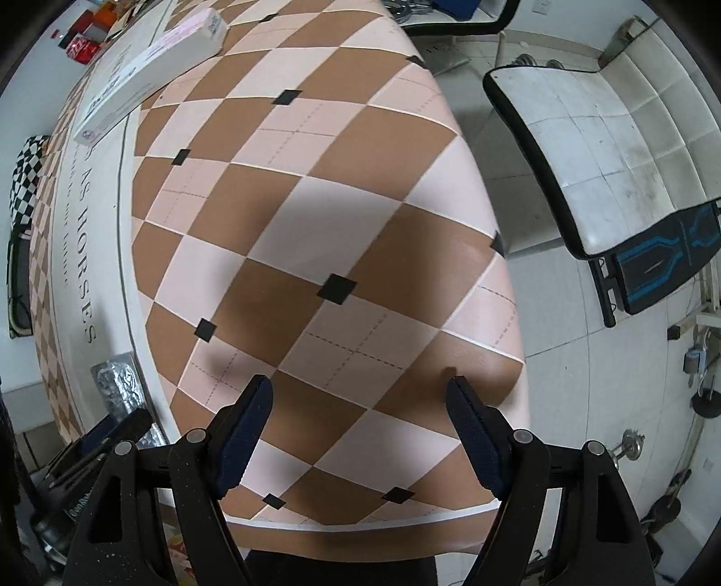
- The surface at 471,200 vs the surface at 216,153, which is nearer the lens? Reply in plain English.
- The surface at 471,200 is in front.
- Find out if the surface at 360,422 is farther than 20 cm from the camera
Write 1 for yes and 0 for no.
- 0
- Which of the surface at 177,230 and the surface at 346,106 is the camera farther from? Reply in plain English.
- The surface at 177,230, it's more distant.
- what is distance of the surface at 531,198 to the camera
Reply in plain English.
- Looks like 79.3 cm.
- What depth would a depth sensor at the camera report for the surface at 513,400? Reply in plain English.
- Somewhere near 12.3 cm.
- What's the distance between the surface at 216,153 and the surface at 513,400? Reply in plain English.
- Close to 22.6 cm.
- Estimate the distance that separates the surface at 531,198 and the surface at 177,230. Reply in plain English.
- Just about 102.2 cm.
